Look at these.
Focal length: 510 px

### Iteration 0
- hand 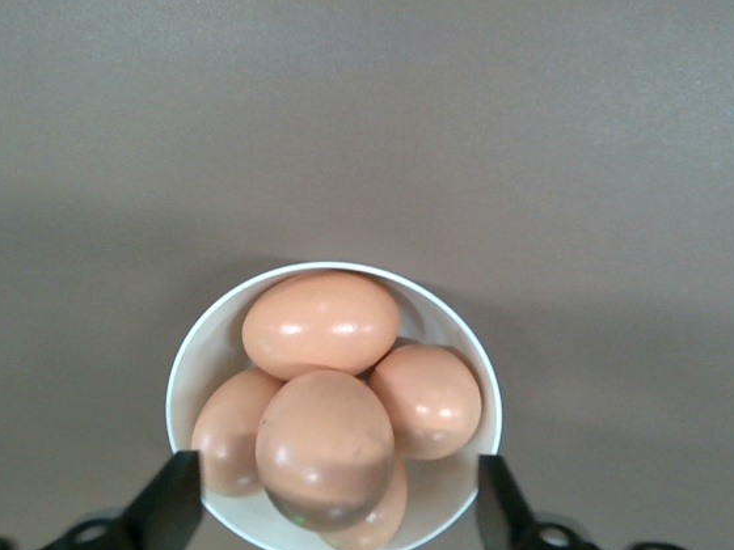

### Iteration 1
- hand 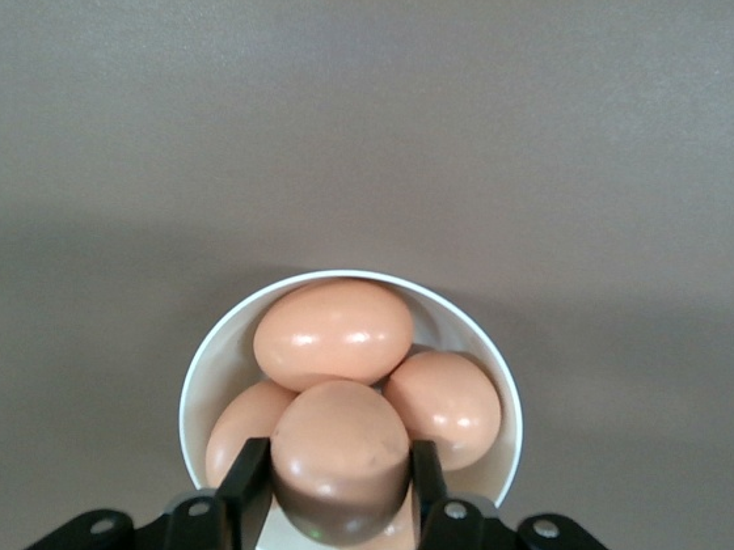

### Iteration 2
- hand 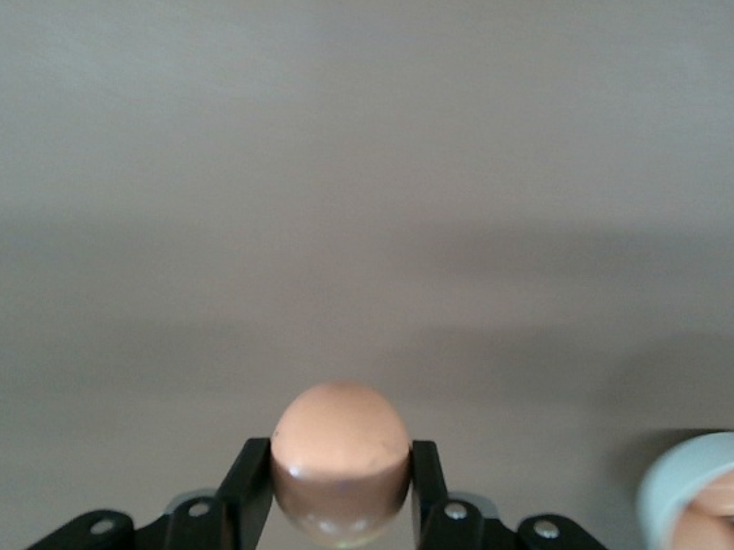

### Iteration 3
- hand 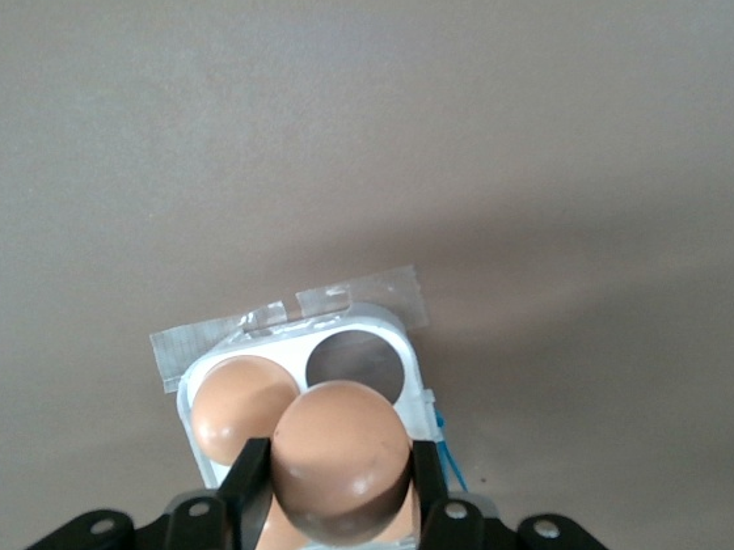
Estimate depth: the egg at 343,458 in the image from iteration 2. roughly 14.8 cm
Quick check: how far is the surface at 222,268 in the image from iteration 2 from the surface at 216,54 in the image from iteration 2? roughly 12.1 cm
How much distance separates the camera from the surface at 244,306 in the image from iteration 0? roughly 19.3 cm
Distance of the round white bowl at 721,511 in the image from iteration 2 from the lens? roughly 30.0 cm
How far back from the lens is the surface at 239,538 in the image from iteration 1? roughly 12.3 cm
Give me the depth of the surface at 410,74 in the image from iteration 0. roughly 19.9 cm
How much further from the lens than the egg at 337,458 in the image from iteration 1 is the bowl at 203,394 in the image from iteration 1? roughly 4.1 cm
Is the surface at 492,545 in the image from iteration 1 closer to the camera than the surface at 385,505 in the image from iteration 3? yes
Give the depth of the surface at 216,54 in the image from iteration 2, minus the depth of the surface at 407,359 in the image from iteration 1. 8.2 cm
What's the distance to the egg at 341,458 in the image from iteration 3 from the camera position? roughly 14.8 cm
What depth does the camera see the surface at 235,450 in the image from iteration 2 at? roughly 34.3 cm
